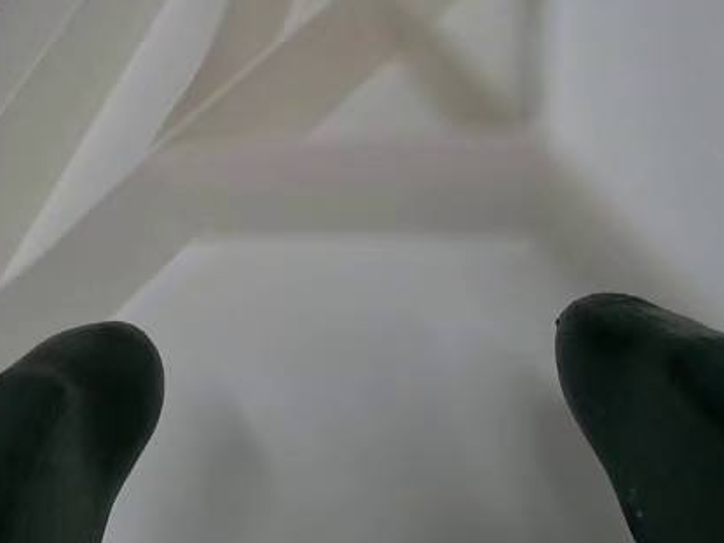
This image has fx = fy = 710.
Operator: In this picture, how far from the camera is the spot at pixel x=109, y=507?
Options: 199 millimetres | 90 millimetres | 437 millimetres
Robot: 90 millimetres
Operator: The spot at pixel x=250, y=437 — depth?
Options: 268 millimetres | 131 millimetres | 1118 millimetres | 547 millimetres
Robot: 131 millimetres
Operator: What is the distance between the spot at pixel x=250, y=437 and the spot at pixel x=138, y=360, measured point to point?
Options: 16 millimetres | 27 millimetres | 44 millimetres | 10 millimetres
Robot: 44 millimetres
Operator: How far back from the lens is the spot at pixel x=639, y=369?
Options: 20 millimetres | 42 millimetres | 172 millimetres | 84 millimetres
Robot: 84 millimetres
